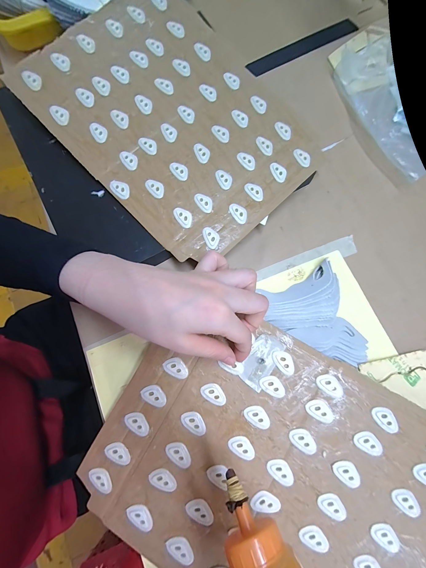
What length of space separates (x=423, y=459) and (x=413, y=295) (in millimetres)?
165

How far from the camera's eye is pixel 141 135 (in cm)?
28.8

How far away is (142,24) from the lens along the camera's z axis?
11.74 inches

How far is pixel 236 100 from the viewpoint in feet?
0.995

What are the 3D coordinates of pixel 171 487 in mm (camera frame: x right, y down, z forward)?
(-38, 187, 227)

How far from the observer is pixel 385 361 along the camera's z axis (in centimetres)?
26.5

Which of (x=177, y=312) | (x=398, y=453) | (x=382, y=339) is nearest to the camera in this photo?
(x=177, y=312)

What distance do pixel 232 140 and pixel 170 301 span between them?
223mm

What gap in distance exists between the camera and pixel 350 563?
8.30 inches

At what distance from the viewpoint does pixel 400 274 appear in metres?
0.294

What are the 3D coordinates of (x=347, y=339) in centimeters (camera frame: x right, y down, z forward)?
(14.4, 5.9, 26.5)

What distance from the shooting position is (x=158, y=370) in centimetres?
25.0

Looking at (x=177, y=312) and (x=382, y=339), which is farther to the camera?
(x=382, y=339)

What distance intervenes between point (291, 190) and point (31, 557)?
573 millimetres

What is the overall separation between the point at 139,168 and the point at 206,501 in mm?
344

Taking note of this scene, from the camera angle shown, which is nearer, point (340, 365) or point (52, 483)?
point (340, 365)

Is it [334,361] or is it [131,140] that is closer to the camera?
[334,361]

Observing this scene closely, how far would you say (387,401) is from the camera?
0.762 ft

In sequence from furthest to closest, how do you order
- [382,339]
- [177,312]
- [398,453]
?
[382,339], [398,453], [177,312]

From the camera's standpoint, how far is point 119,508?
229mm

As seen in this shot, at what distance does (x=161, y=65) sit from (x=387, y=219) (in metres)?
0.337

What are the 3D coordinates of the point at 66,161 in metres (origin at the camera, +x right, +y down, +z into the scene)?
(-0.172, -0.144, 0.291)

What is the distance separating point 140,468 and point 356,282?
0.997 feet
